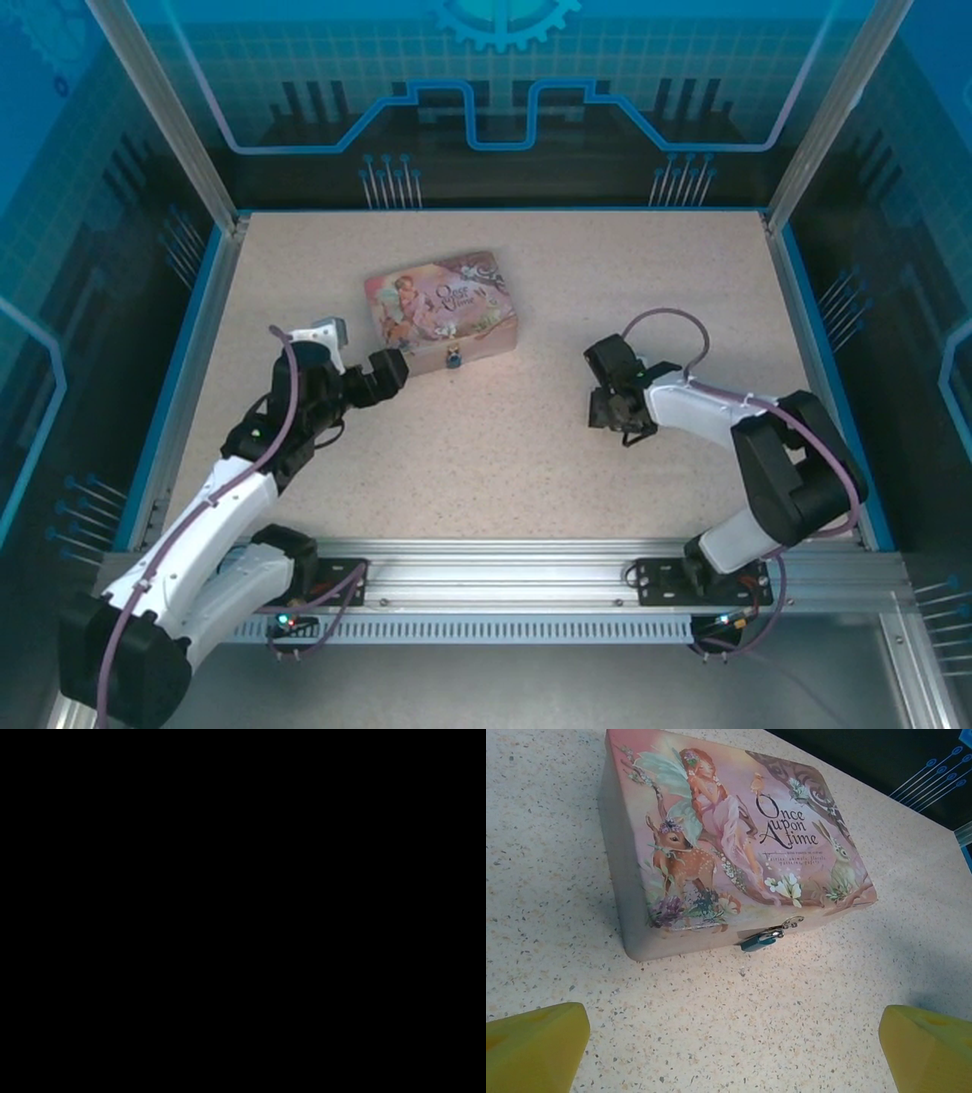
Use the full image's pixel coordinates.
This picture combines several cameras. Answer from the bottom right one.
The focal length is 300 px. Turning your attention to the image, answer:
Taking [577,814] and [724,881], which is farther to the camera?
[577,814]

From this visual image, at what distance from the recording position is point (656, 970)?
10.01 inches

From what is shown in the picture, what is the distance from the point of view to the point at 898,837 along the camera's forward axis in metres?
0.58

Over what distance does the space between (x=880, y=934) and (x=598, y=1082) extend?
0.39 m

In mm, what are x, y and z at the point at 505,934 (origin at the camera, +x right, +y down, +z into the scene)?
(-162, 17, 212)

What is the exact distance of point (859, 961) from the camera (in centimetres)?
38.3

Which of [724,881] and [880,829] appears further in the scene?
[880,829]

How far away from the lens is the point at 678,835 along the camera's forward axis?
0.21 metres

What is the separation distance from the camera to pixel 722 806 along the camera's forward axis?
0.809 feet

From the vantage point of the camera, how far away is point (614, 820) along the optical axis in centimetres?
23.1

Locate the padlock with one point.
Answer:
[757, 940]

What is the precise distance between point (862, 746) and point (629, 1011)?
0.61 metres

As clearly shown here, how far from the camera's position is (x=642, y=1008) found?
9.31 inches

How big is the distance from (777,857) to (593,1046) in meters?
0.20

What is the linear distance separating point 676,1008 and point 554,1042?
17.9 centimetres

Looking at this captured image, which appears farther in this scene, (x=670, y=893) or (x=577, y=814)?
(x=577, y=814)

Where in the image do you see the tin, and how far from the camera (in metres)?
(714, 843), 0.226 metres

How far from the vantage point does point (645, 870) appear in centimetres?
18.8

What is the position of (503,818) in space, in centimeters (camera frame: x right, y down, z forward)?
(-18.7, -7.6, 24.2)
